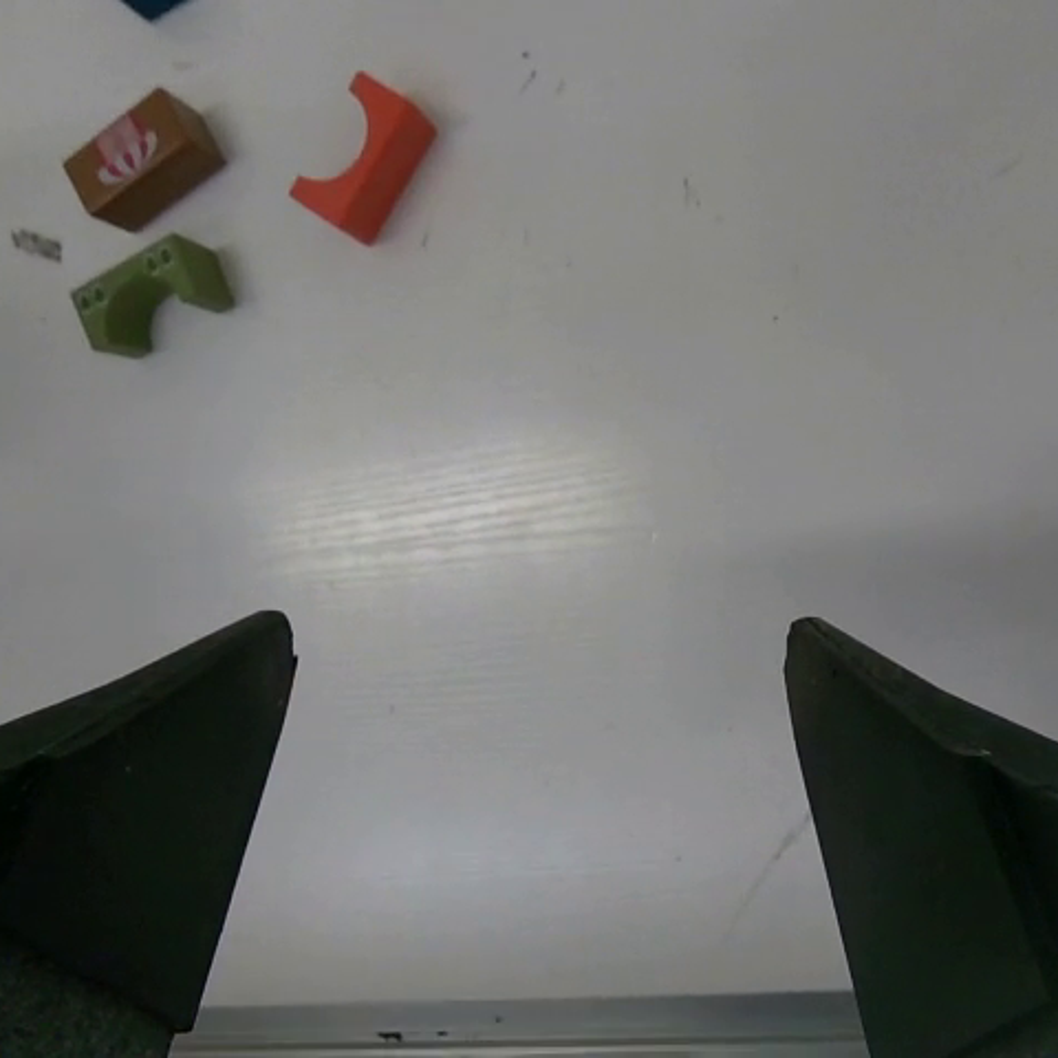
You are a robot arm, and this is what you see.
Which way should the brown block at <155, 153> slide to reach the nearer side edge of the photo, left or right? left
From the camera's own point of view, is the olive green arch block at <115, 303> toward its right or left? left
If a cursor that belongs on the red arch block at <355, 199> sat on the brown block at <155, 153> instead, which way would it be off, right or left? left
Is it accurate to tell a viewer of this photo that the olive green arch block at <115, 303> sits on the left side of the red arch block at <355, 199>? yes
